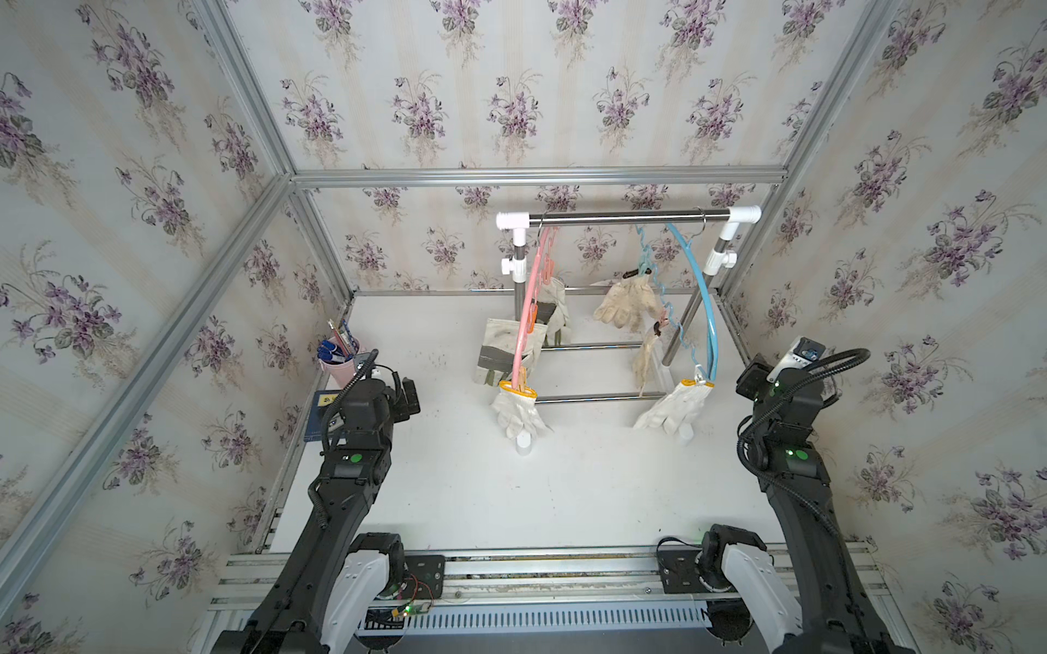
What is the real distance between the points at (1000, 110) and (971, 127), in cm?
3.6
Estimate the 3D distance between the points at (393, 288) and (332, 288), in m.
0.175
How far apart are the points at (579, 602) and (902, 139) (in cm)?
102.3
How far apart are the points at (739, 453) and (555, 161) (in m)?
0.754
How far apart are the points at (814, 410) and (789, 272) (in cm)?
58.7
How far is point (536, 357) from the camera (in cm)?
89.9
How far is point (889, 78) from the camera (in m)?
0.739
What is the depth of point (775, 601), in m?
0.526
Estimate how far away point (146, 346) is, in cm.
60.5
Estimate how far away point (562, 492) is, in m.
0.856
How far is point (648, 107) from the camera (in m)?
0.884
